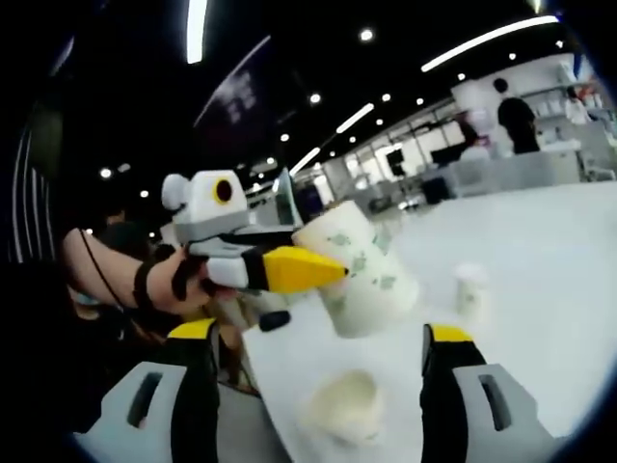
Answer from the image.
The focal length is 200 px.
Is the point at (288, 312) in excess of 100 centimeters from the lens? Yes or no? no
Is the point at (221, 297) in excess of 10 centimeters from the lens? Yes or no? yes
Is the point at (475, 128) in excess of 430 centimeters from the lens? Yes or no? no
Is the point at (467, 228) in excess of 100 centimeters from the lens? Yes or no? no
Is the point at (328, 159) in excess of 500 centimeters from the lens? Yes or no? yes
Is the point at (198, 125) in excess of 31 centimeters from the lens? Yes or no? yes
